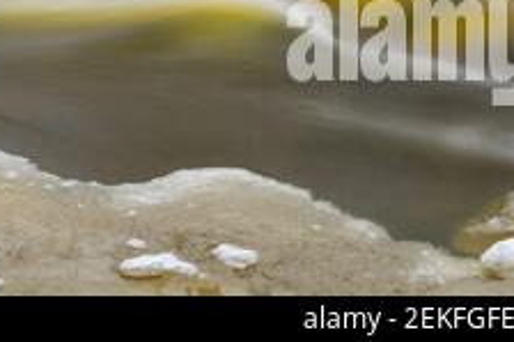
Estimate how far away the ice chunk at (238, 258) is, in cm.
455.9
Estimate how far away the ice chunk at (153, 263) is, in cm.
443.0
